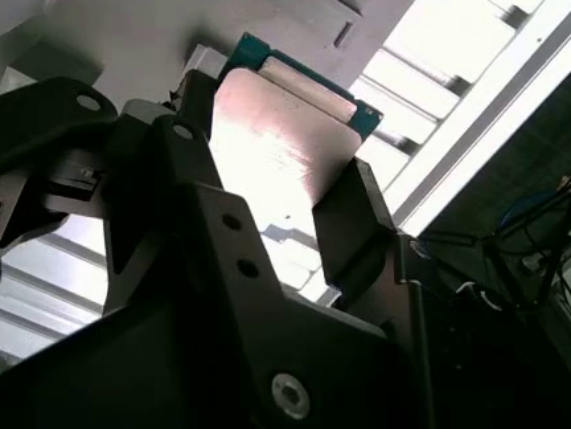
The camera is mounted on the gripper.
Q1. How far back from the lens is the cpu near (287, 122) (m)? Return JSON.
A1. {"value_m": 0.143}

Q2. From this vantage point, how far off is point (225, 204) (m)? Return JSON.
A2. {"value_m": 0.093}

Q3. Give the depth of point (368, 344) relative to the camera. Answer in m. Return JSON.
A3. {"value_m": 0.092}

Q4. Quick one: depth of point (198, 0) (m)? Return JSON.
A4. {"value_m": 0.229}

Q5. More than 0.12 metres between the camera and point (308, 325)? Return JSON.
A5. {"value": false}

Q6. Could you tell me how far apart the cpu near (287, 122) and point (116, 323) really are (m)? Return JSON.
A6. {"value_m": 0.085}

